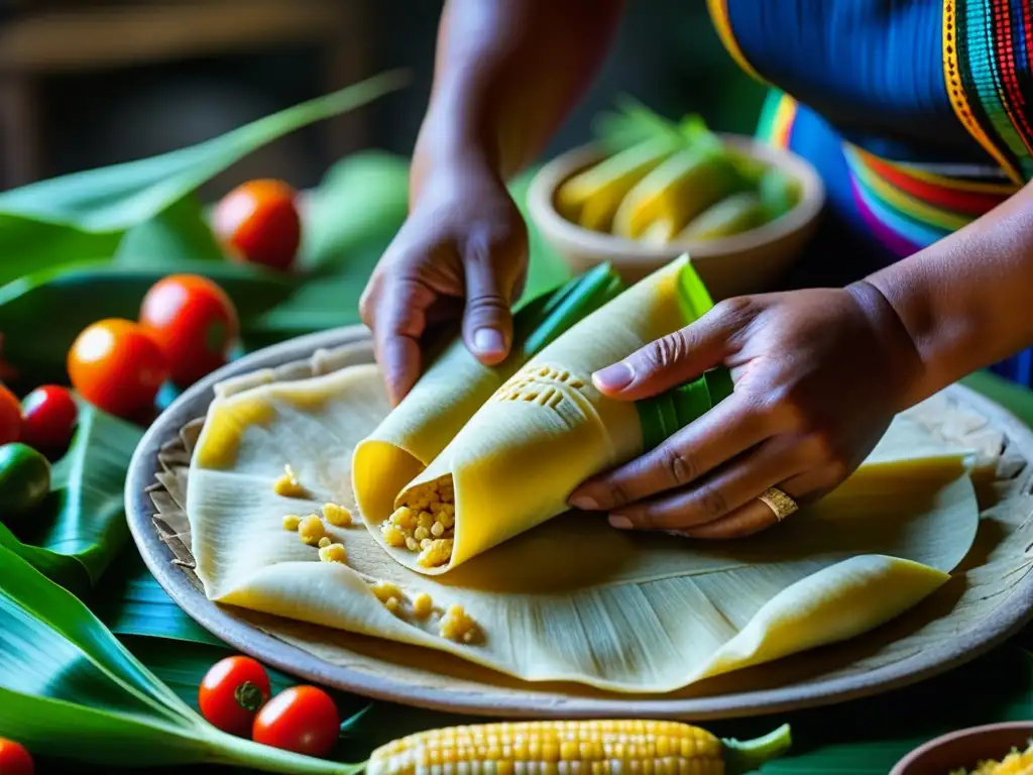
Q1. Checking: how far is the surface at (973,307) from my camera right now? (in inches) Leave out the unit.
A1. 32.8

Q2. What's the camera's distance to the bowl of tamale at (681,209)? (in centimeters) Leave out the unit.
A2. 110.8

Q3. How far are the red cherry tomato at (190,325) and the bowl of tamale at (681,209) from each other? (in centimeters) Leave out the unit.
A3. 29.5

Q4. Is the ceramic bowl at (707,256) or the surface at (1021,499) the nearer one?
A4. surface at (1021,499)

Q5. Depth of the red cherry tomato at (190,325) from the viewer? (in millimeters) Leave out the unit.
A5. 1010

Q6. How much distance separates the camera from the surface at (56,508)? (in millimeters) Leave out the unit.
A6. 889

